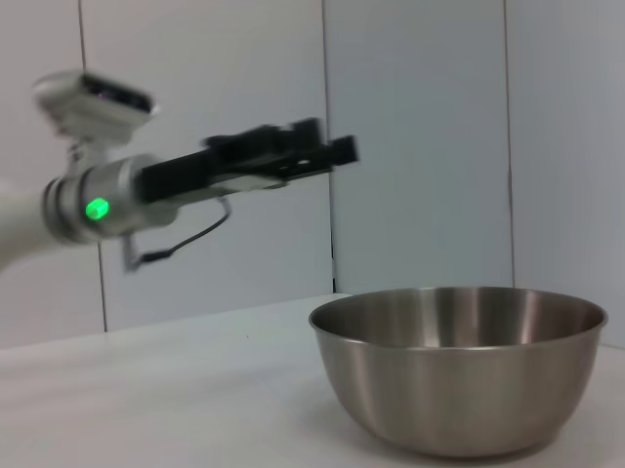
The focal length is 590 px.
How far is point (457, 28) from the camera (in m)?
0.787
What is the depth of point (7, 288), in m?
0.787
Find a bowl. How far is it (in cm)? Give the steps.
Position in the image: (463, 372)
Edge pixels: (327, 372), (590, 372)
Size in the image = 590 − 327 = 263 px
True size ≈ 18.1 cm
Distance = focal length × true size / size in the image = 590 × 18.1 / 263 = 40.6 cm
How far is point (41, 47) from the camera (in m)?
0.790
